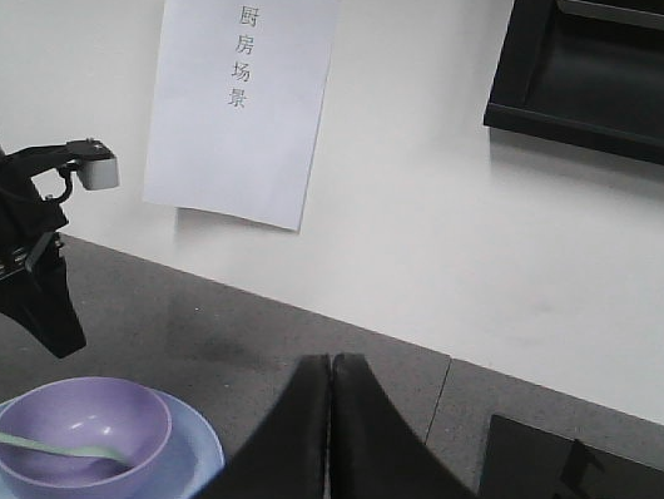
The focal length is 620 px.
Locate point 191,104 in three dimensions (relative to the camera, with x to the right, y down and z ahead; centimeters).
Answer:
(-17.2, -17.8, 76.4)

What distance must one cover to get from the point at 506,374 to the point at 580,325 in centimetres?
11.2

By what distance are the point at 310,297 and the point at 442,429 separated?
0.880 feet

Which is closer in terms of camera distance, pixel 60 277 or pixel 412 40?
pixel 60 277

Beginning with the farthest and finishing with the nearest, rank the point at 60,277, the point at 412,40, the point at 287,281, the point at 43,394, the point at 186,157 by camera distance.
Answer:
the point at 287,281
the point at 186,157
the point at 412,40
the point at 43,394
the point at 60,277

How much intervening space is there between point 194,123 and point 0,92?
35.1 centimetres

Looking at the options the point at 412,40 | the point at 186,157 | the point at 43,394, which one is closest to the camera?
the point at 43,394

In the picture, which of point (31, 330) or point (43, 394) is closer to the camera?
point (31, 330)

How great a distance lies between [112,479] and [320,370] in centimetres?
39.9

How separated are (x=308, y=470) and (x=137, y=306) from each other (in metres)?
0.750

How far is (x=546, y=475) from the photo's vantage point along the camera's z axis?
0.606m

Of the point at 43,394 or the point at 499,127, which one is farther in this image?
the point at 499,127

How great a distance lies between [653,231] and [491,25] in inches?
11.07

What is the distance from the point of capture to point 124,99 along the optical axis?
84.5 centimetres

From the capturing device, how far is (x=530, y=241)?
0.717 m

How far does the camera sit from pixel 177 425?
571 mm

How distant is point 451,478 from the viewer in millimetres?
76

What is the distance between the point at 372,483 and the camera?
2.90 inches

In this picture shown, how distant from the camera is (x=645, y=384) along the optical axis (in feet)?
2.371

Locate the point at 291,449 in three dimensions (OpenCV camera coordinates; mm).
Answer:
(-5, 26, 81)

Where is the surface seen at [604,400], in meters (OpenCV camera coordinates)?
(0.328, 0.182, 0.746)

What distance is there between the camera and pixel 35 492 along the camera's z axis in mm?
434

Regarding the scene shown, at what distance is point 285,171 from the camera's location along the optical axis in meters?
0.786
